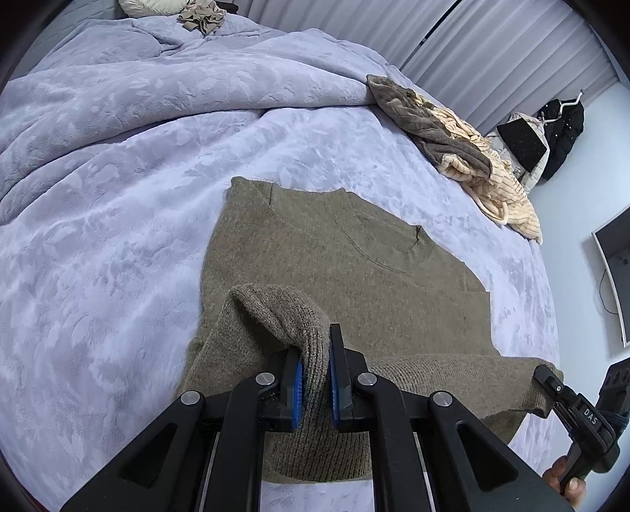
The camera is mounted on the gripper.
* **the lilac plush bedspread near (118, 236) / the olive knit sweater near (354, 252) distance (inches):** 10.3
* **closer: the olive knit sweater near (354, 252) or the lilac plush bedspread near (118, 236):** lilac plush bedspread
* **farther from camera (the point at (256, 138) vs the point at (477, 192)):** point at (477, 192)
